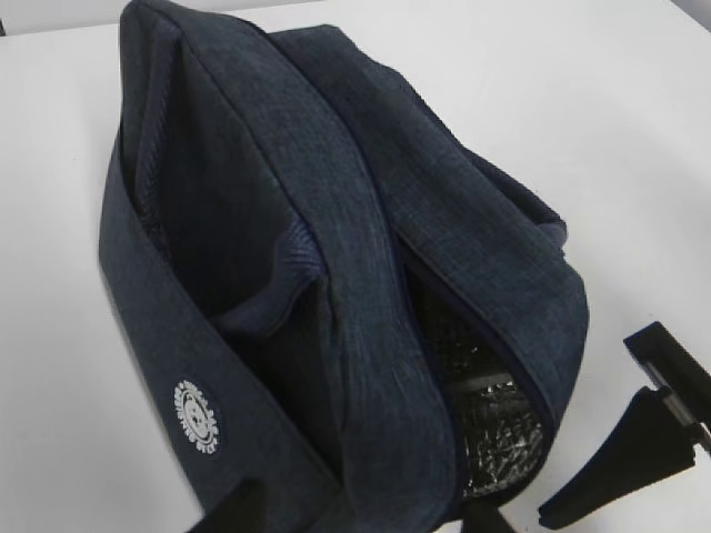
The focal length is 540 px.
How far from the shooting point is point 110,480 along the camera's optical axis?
0.254 meters

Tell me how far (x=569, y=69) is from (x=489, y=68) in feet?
0.304

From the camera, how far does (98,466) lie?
25.7 centimetres

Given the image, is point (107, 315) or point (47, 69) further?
point (47, 69)

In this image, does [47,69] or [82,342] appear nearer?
[82,342]

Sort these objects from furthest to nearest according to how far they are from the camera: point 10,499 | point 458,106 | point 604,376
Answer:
point 458,106, point 604,376, point 10,499

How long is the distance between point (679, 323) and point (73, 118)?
0.450 metres

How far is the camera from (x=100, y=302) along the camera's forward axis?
0.309m

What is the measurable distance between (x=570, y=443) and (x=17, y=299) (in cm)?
31.4

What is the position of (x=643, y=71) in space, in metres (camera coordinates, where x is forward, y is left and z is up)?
(0.601, -0.314, 0.193)

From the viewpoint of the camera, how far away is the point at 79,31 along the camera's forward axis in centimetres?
46.3

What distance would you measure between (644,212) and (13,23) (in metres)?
0.537

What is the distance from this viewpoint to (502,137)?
1.571 ft

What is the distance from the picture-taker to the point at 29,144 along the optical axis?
0.374 m

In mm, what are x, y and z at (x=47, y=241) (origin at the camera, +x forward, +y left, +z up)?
(328, 183, 4)

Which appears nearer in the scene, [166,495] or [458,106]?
[166,495]

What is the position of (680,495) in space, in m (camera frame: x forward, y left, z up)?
(0.303, -0.179, -0.136)

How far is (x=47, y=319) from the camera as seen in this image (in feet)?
0.975

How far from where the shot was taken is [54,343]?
0.951 feet

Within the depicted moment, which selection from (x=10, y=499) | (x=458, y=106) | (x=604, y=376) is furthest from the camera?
(x=458, y=106)

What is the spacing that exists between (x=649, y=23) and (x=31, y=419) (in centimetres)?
75.7

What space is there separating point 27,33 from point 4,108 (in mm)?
96

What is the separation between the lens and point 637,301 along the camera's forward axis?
1.255 feet
